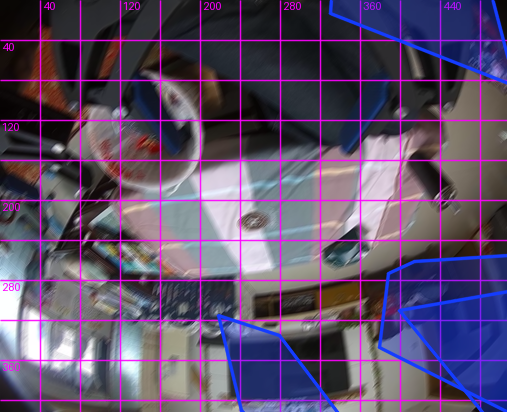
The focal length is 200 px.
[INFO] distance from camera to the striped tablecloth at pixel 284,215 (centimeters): 52.8
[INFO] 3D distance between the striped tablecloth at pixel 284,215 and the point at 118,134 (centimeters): 49.6
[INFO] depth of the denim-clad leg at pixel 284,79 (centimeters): 21.0
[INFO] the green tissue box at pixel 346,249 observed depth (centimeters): 59.3
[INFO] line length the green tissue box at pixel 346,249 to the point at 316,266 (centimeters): 145.6
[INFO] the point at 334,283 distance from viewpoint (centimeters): 236.0
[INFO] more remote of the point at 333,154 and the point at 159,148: point at 159,148
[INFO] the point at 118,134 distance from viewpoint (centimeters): 36.4
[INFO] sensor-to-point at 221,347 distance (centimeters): 234.3
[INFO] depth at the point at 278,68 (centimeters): 19.8
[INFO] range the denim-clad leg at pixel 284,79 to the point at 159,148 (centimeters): 37.8
